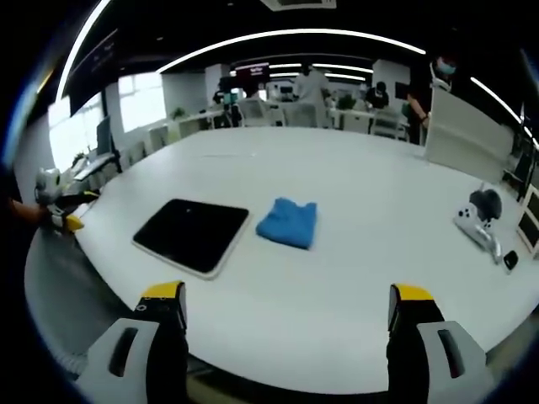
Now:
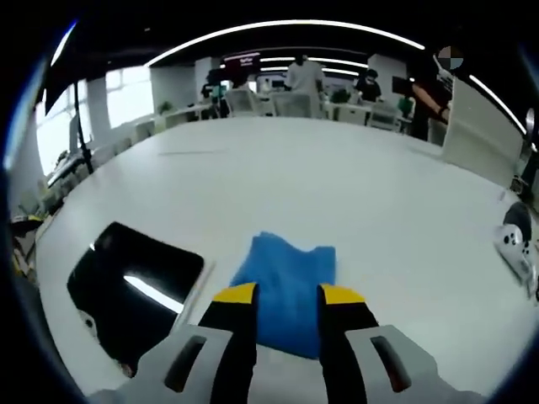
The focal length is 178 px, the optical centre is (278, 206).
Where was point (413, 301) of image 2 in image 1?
[364, 235]
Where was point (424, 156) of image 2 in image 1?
[408, 157]
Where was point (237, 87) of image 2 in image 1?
[249, 96]
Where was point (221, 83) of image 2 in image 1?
[232, 91]
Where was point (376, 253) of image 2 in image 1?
[343, 212]
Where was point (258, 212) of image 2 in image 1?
[276, 191]
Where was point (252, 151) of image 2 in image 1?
[269, 156]
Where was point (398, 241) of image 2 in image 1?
[360, 207]
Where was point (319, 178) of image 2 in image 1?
[314, 173]
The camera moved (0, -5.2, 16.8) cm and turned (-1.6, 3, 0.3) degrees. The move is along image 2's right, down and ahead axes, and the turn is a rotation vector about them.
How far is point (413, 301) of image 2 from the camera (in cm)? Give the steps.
Same point in image 1: (364, 235)
Lens distortion: too large to triangulate
Depth by eye ≈ 11.9 cm
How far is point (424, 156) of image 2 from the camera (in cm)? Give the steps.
Same point in image 1: (408, 157)
Lens distortion: too large to triangulate
Depth by eye ≈ 49.6 cm
